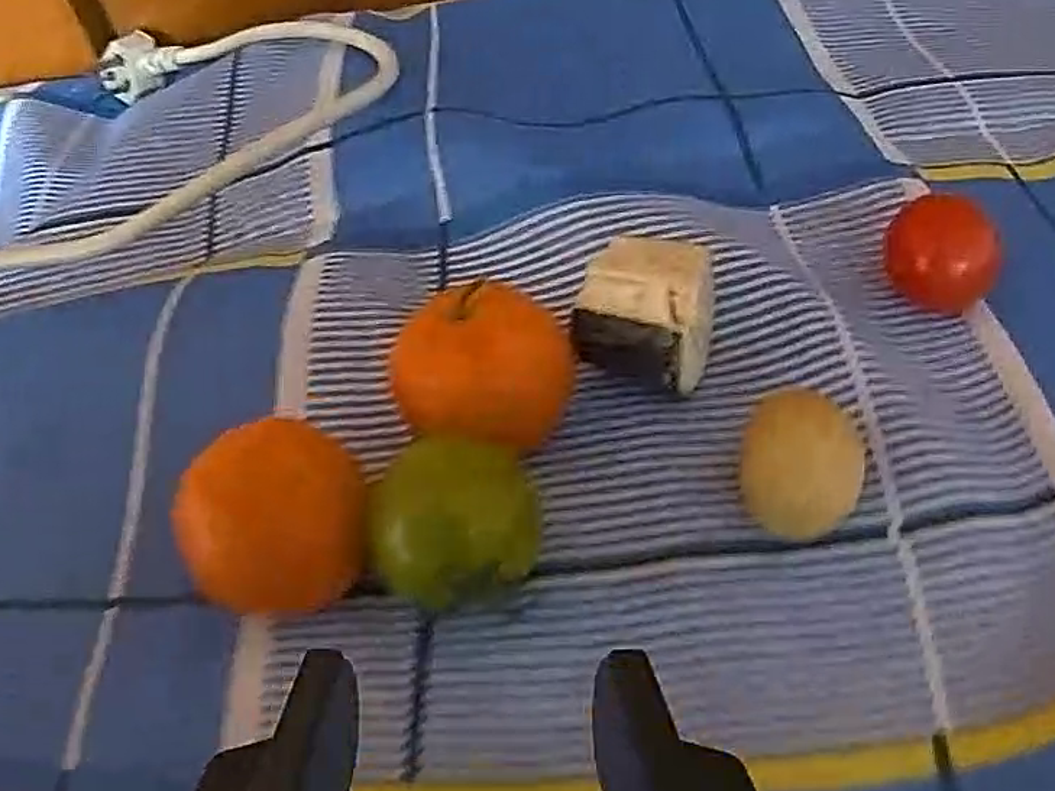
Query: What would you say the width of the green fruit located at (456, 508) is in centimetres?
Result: 3.1 cm
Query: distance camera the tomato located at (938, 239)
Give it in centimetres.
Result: 17.9 cm
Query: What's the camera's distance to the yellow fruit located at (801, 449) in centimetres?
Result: 15.5 cm
